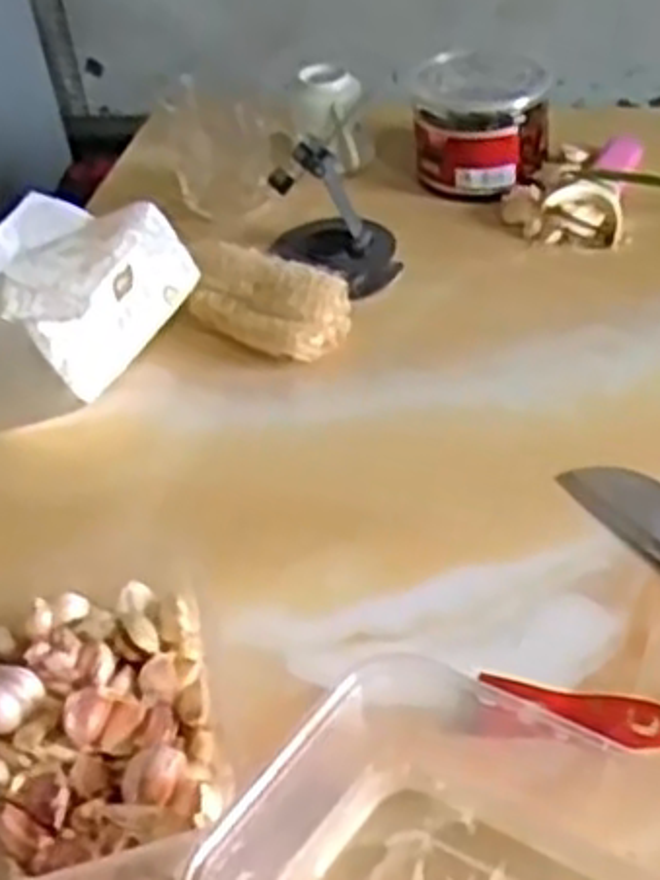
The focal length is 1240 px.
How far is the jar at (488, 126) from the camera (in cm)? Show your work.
Edges: (479, 51), (479, 201)
Physical size ≈ 10.8 cm
Size in pixels = 201 - 51 = 150 px
Depth = focal length * physical size / size in pixels = 1240 * 10.8 / 150 = 89.3 cm
